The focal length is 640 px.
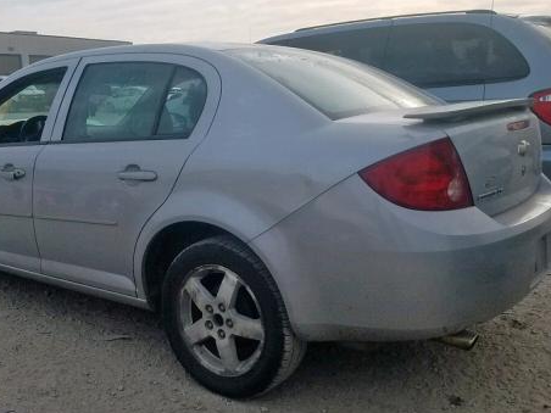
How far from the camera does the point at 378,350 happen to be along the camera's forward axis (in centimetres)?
326

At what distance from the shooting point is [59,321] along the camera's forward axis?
12.3ft

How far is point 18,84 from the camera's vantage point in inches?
151

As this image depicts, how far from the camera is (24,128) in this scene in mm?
3801

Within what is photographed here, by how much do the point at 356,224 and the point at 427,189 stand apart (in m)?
0.29

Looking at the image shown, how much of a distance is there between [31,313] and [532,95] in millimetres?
4108

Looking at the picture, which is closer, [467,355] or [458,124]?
[458,124]

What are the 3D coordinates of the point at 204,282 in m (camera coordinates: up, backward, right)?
(-0.34, -2.87, -0.32)

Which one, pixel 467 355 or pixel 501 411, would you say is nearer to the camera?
pixel 501 411

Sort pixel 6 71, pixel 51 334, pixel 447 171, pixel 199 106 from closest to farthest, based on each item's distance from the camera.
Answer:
pixel 447 171, pixel 199 106, pixel 51 334, pixel 6 71

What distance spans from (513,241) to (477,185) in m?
0.26

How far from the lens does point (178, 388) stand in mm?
2947

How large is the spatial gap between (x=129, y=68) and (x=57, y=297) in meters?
1.71

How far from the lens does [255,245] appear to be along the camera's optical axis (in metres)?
2.58

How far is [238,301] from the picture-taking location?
9.09 feet

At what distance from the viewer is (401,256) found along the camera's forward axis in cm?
235

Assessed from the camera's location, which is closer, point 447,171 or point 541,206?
point 447,171

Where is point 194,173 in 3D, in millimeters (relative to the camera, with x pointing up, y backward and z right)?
(144, -2774, -355)

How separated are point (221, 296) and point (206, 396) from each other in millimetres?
484

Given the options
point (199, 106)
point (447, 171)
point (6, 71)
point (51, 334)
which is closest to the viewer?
point (447, 171)

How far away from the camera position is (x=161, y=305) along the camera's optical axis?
302 centimetres

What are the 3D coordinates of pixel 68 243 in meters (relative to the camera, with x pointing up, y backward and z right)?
(-0.19, -3.34, -1.10)

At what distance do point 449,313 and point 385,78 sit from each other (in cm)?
163
